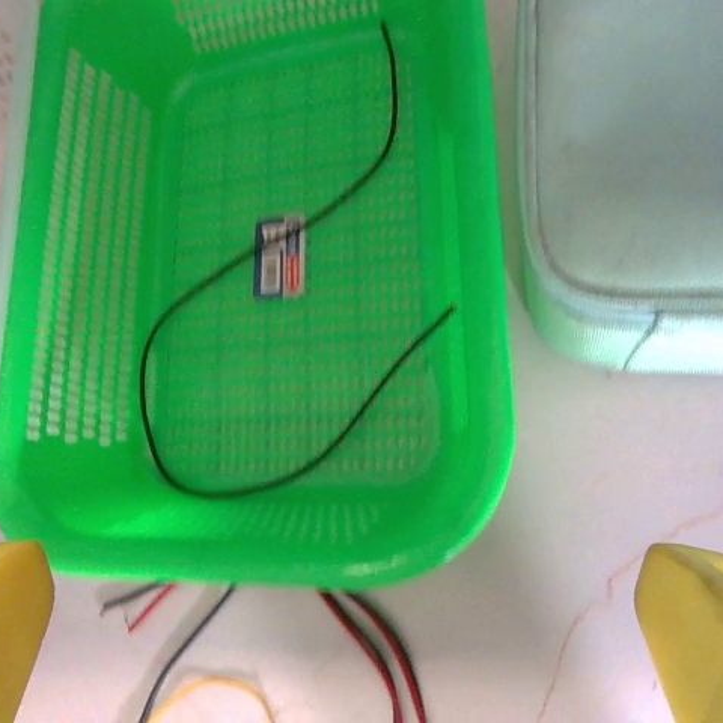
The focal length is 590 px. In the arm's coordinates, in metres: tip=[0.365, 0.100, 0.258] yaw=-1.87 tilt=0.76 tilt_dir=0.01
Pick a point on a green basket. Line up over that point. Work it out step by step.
Green basket: at (190, 121)
Where the gripper would land: (448, 536)
Error right in the picture: about -0.181 m
Error up in the picture: about 0.281 m
Picture right, in the arm's axes = (cos(yaw), sin(yaw)) = (cos(-1.87), sin(-1.87)) = (-0.295, -0.956)
Picture up, in the arm's axes = (-sin(yaw), cos(yaw)) = (0.956, -0.295)
Move = error right * picture right + error up * picture up = -0.181 * (-0.295, -0.956) + 0.281 * (0.956, -0.295) = (0.322, 0.090) m
Target = tip + move = (0.365, 0.100) + (0.322, 0.090) = (0.687, 0.190) m
Length of the move = sqrt(0.322^2 + 0.090^2) = 0.334 m
Lined up before moving (within 0.02 m)? 0.334 >= 0.02, so no
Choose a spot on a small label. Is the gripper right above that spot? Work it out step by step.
Small label: at (280, 237)
Where the gripper would land: (448, 536)
Error right in the picture: about -0.108 m
Error up in the picture: about 0.181 m
Picture right, in the arm's axes = (cos(yaw), sin(yaw)) = (cos(-1.87), sin(-1.87)) = (-0.295, -0.956)
Picture up, in the arm's axes = (-sin(yaw), cos(yaw)) = (0.956, -0.295)
Move = error right * picture right + error up * picture up = -0.108 * (-0.295, -0.956) + 0.181 * (0.956, -0.295) = (0.205, 0.050) m
Target = tip + move = (0.365, 0.100) + (0.205, 0.050) = (0.570, 0.150) m
Length of the move = sqrt(0.205^2 + 0.050^2) = 0.211 m
Lined up (within 0.02 m)? 0.211 >= 0.02, so no
